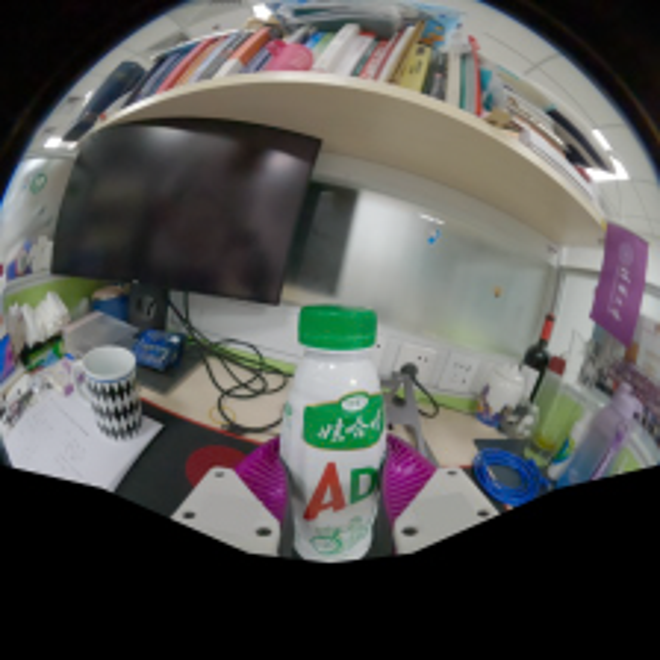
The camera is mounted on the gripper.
The spot at pixel (393, 134) and the spot at pixel (467, 234): which of them is farther from the lens? Return JSON. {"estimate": "spot at pixel (467, 234)"}
The white plastic bottle — depth (inches)? Return JSON. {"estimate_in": 3.8}
